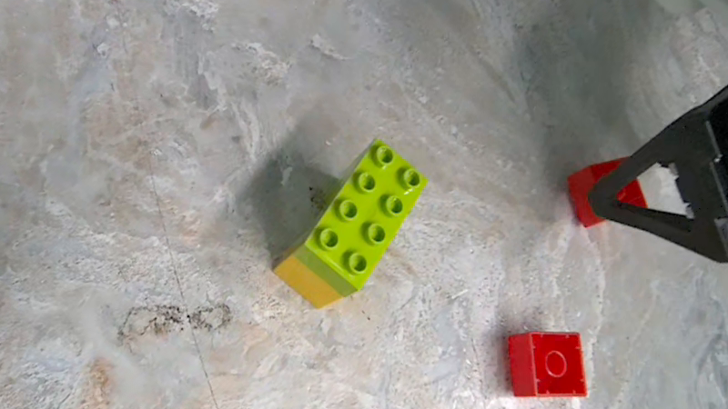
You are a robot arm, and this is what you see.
I'm curious how wide the lime green brick seen at 368,211 is. Report lengths in meters. Round it. Digits only. -> 0.03
What's the biggest dimension of the lime green brick seen at 368,211, in meters? Round it. Digits only. -> 0.07
Find the depth of the red lego brick seen at 543,354. Report lengths in meters. Round it. Digits only. -> 0.33
